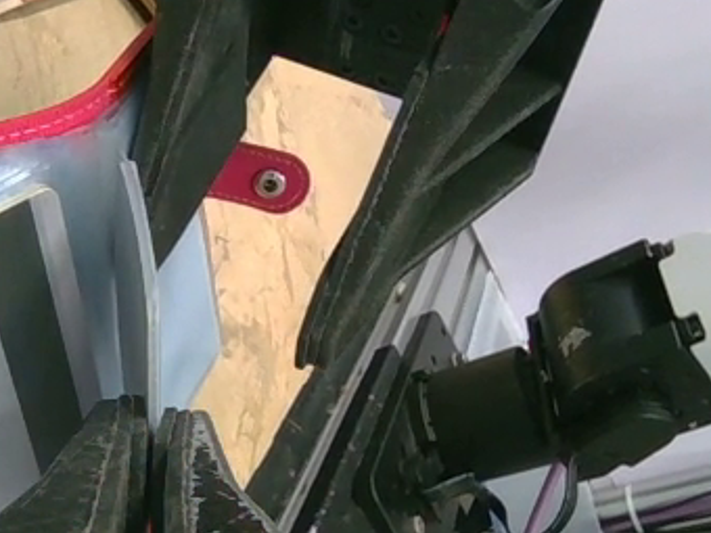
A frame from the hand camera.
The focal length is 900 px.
I want to know how far point (116, 212) is from the camera. I need it in millimetres. Roughly is fine. Digits only. -> 169
I'd like the distance from the camera to point (459, 224). I need it in millimetres. Roughly is fine. Digits only. -> 204
Which one is closer to the lens, point (216, 406) or point (343, 511), in this image? -> point (216, 406)
What depth would a depth sensor at the camera report for point (693, 316) in millimetres? Roughly is fine. Digits only. -> 419
Let me know the depth of point (607, 454). I need it in millimetres. Roughly is fine. Digits only. -> 442
